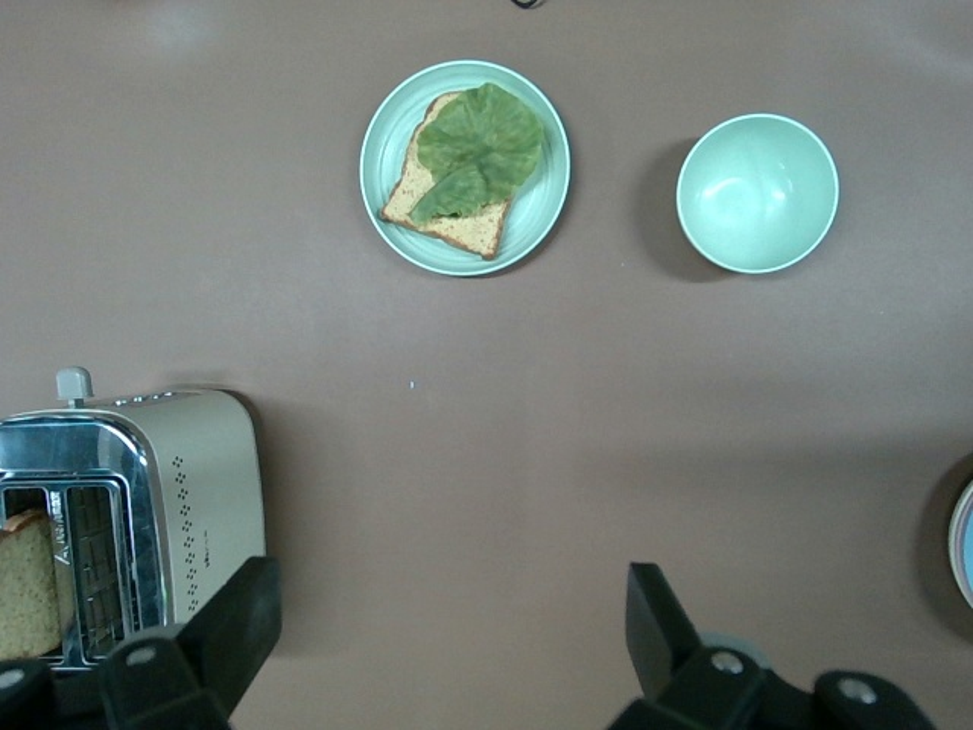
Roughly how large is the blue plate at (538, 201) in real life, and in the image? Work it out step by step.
True size ~ 19.9 cm
Edges: (465, 61), (465, 276)
Size in pixels = 276 - 61 = 215 px
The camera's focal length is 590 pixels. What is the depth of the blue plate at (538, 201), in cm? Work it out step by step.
Depth = focal length * true size / size in pixels = 590 * 19.9 / 215 = 54.6 cm
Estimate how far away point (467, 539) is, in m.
0.60
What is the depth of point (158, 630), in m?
0.45
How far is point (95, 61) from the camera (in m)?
0.60
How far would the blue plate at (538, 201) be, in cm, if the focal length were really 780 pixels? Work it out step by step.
Depth = focal length * true size / size in pixels = 780 * 19.9 / 215 = 72.2 cm
